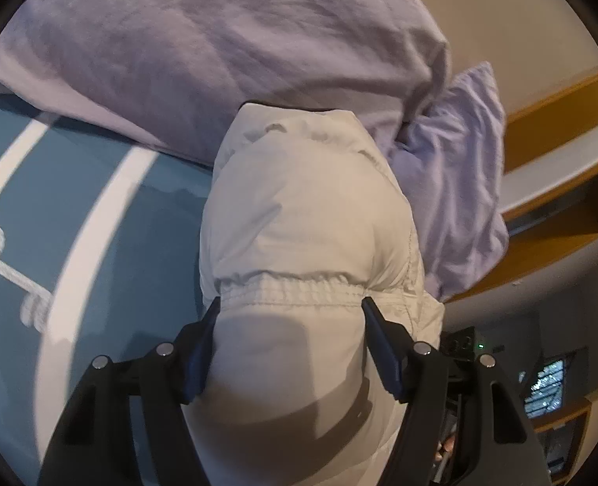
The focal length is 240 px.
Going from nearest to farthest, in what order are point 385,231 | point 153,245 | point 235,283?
1. point 235,283
2. point 385,231
3. point 153,245

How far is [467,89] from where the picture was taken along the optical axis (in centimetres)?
22.9

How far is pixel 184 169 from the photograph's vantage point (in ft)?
0.763

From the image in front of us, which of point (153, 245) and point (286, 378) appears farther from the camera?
point (153, 245)

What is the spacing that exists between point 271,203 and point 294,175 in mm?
18

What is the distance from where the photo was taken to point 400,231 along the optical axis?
14.4cm

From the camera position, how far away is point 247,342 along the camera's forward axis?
9.1 cm

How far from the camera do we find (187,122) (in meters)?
0.189

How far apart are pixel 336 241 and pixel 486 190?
37.3cm

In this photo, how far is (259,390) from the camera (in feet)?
0.275

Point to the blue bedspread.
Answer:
(52, 197)

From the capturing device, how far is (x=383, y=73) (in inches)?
7.52

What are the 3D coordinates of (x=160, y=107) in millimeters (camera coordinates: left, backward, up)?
(126, -168, 123)

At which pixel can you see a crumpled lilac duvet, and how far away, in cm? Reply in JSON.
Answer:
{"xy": [217, 60], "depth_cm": 14.3}

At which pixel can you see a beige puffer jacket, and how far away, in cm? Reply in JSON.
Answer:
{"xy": [308, 229], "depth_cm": 10.5}

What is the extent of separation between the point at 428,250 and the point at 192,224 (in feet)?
1.215

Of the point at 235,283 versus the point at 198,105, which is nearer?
the point at 235,283

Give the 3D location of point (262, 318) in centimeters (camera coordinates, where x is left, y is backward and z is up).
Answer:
(1.5, -9.3, -3.0)

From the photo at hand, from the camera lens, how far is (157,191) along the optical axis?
0.202m

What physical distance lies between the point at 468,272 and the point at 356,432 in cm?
56.4
